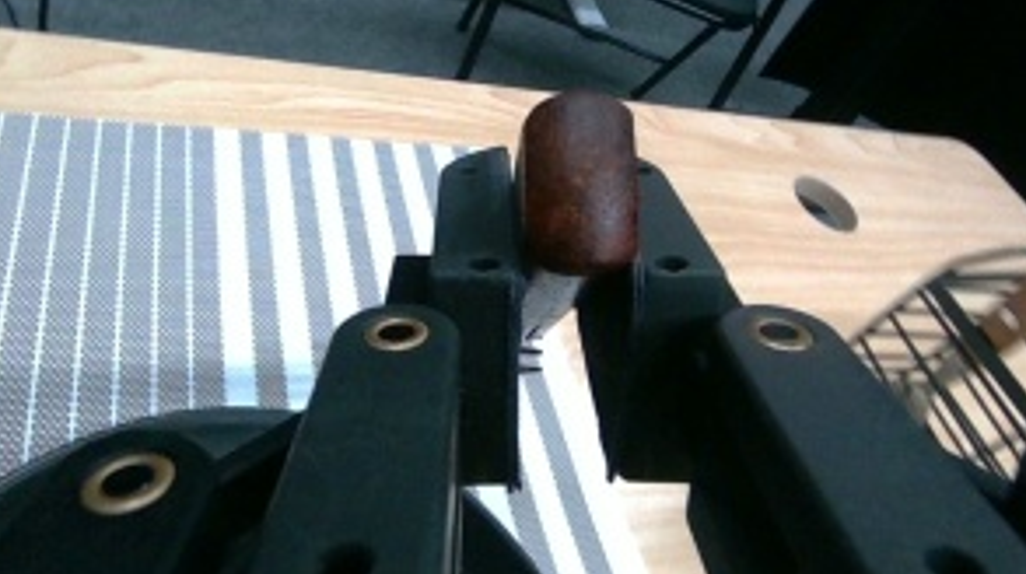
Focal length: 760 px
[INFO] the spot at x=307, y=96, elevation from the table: 0.0 inches
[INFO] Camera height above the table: 10.4 inches
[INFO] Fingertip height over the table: 7.4 inches
